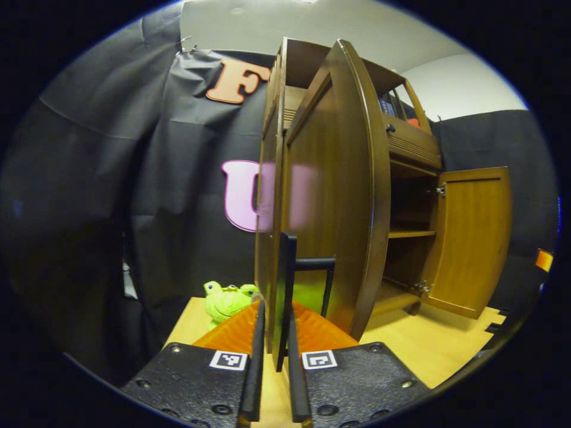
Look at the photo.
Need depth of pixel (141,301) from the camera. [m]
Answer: 0.383
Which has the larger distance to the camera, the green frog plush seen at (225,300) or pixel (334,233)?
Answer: green frog plush seen at (225,300)
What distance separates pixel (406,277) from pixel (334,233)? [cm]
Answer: 60.8
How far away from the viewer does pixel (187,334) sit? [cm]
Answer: 36.3
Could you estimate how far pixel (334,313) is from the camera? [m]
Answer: 0.141
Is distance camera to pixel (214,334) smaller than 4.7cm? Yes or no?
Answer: No.
